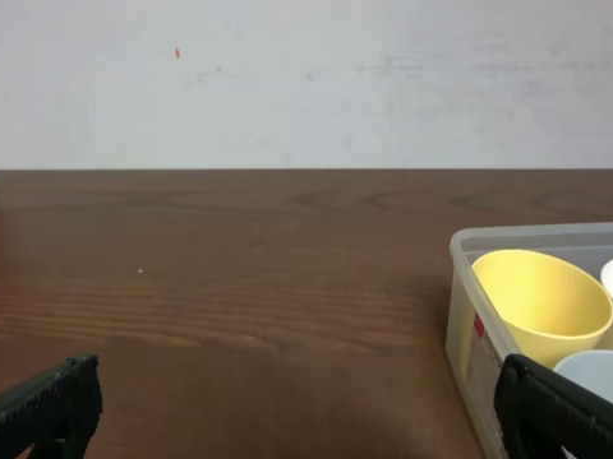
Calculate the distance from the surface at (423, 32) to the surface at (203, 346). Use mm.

442 mm

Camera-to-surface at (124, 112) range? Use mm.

587 mm

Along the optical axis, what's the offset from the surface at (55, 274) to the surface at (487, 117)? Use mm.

156 mm

